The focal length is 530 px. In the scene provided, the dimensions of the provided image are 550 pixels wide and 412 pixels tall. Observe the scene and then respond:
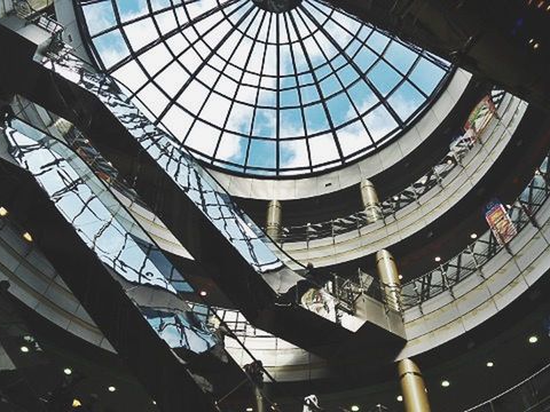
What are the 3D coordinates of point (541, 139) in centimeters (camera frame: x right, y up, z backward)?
(1047, 263, -2049)

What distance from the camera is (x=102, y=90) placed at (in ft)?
43.8

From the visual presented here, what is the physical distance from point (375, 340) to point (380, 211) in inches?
354

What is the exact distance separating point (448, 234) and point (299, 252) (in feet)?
21.6

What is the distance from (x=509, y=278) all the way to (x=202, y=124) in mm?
17572

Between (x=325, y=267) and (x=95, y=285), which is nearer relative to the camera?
(x=95, y=285)

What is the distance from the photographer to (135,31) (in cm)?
2561

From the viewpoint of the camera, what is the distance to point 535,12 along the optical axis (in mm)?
6101

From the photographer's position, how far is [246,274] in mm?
12562

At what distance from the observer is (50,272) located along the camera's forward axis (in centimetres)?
1622

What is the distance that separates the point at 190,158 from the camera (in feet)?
46.1

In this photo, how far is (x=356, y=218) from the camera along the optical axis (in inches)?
987

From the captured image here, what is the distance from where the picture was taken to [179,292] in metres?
10.3

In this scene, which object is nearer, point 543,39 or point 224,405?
point 543,39

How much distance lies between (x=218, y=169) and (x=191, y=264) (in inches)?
336

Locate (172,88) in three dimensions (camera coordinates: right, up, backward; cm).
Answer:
(-517, 593, -2699)

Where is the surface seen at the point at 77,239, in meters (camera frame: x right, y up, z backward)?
(-3.53, -0.60, -9.61)

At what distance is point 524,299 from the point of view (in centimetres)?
1568

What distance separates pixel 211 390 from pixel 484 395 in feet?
40.4

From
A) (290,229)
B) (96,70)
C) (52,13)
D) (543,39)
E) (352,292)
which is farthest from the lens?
(290,229)

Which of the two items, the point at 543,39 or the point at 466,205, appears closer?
the point at 543,39

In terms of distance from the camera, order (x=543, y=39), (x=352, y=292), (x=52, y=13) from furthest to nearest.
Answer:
(x=52, y=13) > (x=352, y=292) > (x=543, y=39)

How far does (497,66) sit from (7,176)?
866 centimetres
